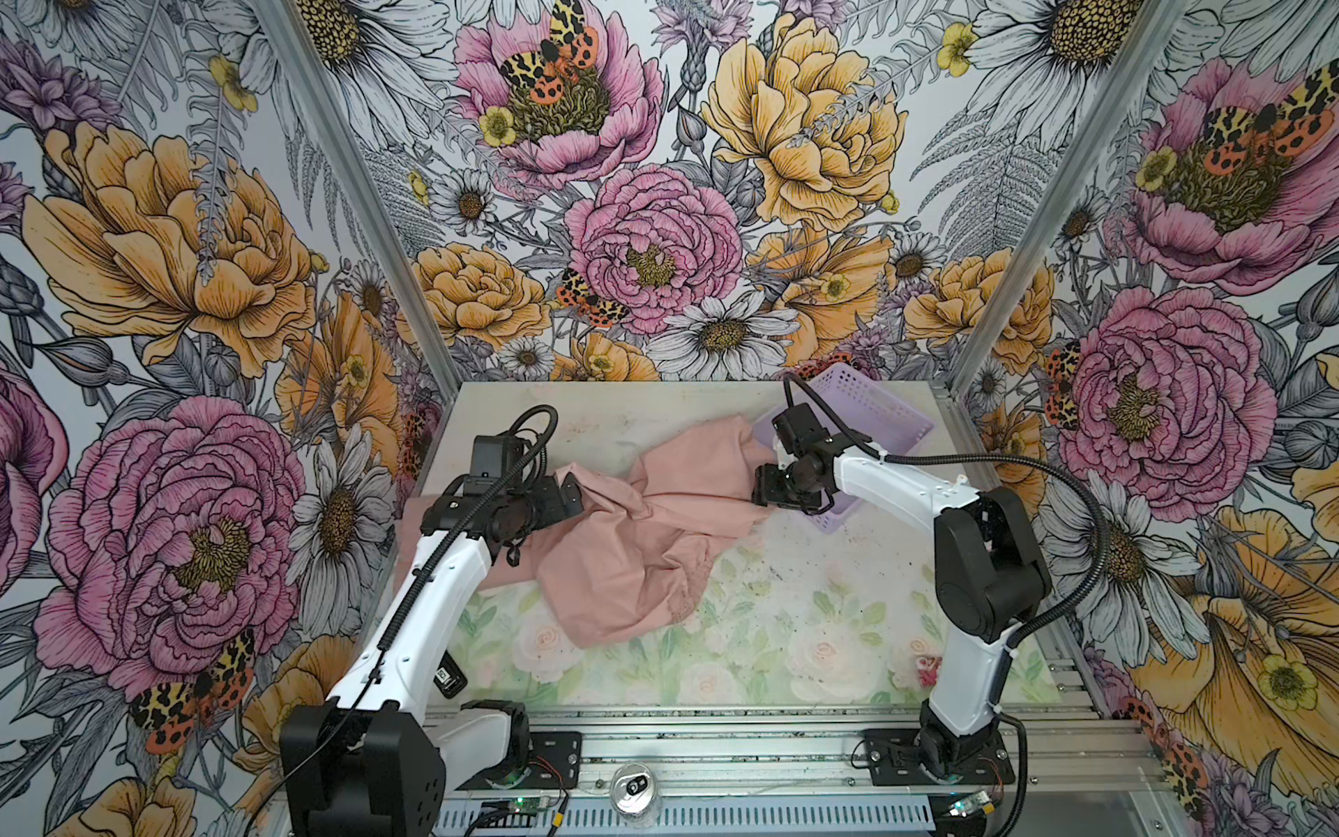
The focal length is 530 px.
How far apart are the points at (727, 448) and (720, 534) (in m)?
0.158
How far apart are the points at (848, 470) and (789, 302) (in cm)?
54.2
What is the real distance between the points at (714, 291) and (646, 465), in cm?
38.6
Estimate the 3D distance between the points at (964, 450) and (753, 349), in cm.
51.0
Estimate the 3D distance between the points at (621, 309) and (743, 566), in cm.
57.8
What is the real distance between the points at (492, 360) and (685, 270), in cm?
50.4
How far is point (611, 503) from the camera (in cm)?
84.0
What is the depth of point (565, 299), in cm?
109.6
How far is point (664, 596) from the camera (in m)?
0.828
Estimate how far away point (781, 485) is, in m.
0.858
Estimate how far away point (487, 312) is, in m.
1.128
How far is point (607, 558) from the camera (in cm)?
86.1
